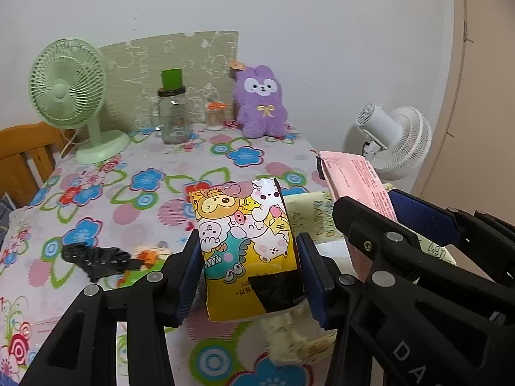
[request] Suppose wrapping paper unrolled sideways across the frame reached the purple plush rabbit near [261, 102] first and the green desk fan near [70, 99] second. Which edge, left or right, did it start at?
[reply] right
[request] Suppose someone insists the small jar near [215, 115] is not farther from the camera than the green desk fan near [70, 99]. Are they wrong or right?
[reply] wrong
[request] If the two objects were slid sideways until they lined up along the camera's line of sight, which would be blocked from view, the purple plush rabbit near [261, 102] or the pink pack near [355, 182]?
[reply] the purple plush rabbit
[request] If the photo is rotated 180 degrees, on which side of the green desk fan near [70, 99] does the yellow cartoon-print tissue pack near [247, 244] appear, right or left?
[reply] left
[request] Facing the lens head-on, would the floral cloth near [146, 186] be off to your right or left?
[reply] right
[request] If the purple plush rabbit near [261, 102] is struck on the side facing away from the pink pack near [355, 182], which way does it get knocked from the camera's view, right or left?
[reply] right
